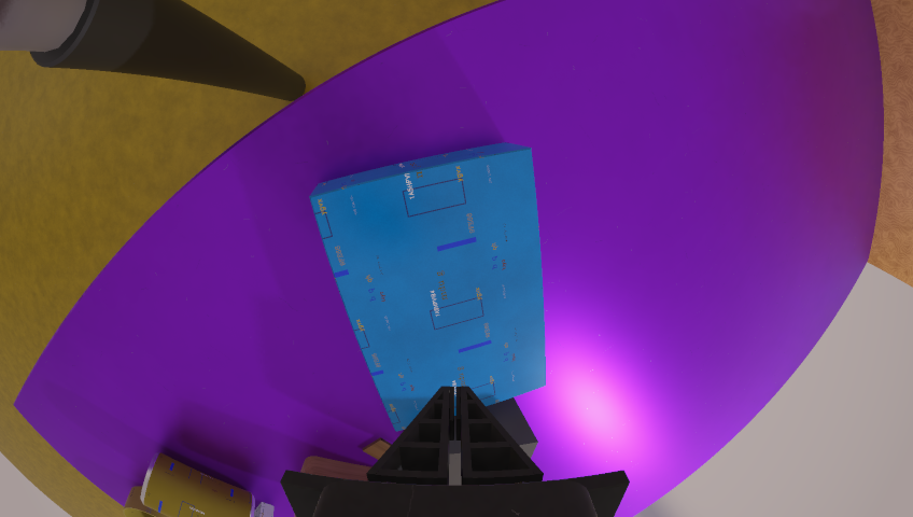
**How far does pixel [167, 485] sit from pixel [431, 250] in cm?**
35.4

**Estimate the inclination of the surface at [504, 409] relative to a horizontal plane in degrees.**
90

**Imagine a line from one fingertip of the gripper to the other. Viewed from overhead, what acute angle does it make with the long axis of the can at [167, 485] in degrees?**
38

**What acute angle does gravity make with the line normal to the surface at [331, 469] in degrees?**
90

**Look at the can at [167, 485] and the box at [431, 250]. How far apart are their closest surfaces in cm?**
21.1

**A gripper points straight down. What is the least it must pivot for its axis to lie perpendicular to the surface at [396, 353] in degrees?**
0

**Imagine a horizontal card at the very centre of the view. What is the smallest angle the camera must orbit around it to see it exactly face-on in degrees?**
26

